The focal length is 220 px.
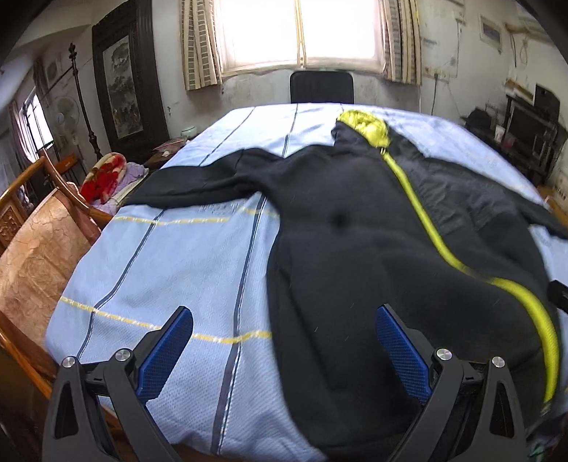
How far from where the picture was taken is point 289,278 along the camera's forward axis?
16.9 centimetres

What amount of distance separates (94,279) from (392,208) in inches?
14.84

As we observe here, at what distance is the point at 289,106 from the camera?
2.424ft

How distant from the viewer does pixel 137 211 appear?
0.293 m

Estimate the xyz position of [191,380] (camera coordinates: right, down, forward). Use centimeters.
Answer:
(-6.6, 10.4, 12.3)

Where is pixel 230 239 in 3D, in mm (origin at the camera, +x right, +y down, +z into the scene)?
(-56, 8, 233)

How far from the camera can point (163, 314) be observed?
168 mm

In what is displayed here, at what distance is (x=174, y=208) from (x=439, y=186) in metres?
0.375

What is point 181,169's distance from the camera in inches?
14.74

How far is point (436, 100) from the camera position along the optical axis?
1136 millimetres

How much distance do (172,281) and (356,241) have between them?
0.583 ft

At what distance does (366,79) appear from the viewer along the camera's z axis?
1.192 metres

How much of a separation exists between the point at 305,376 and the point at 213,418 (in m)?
0.069

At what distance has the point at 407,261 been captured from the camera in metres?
0.167

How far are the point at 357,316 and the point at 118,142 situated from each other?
2.080 meters

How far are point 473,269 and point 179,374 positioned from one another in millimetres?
267

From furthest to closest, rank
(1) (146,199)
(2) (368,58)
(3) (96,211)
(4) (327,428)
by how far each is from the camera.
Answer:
1. (2) (368,58)
2. (3) (96,211)
3. (1) (146,199)
4. (4) (327,428)

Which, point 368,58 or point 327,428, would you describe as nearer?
point 327,428

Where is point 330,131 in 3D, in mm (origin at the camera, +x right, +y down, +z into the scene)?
(109, -238, 494)

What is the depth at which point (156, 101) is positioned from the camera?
4.216 feet

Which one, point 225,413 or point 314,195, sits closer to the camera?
point 225,413

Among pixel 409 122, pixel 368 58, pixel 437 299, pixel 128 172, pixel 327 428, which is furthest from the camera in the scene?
pixel 128 172

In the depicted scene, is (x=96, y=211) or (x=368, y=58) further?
(x=368, y=58)
